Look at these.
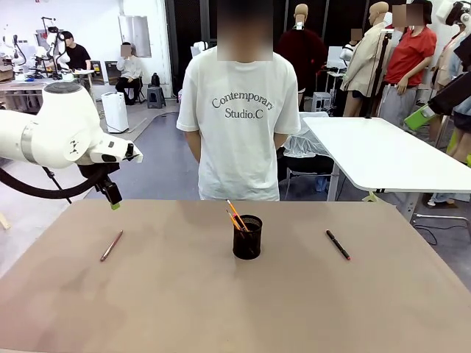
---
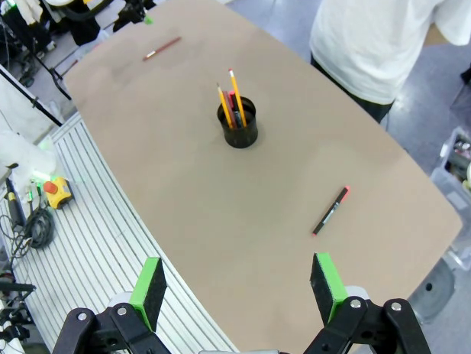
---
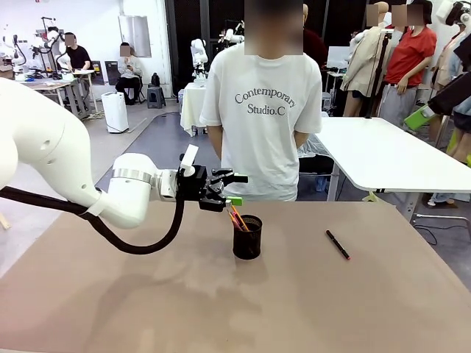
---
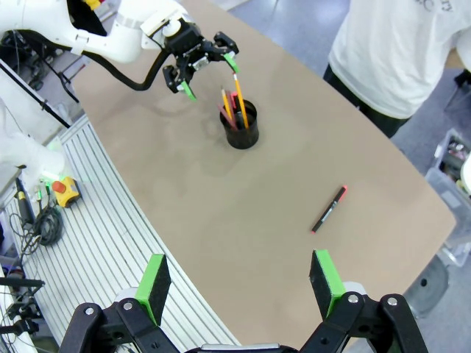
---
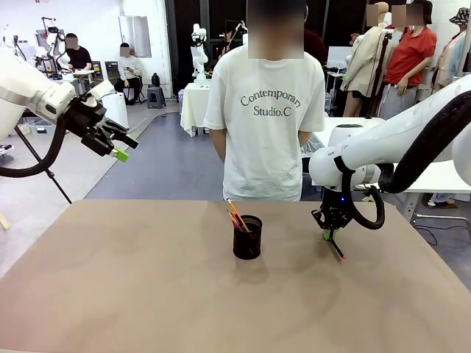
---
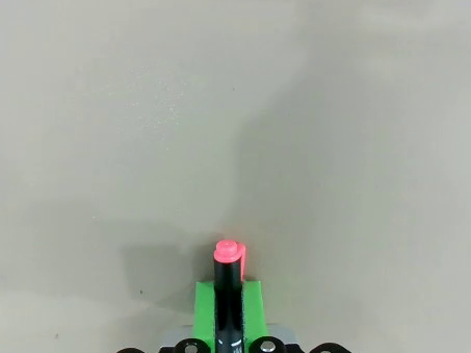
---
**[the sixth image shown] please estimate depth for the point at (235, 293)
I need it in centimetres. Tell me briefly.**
Roughly 13.6 cm from the viewpoint.

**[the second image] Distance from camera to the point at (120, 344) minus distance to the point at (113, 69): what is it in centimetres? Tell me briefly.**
Looks like -71.0 cm.

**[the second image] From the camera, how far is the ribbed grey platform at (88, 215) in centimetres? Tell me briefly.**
Around 79.9 cm.

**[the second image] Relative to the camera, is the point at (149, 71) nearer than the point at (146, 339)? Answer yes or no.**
No

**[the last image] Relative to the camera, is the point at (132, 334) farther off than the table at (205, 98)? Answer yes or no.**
Yes

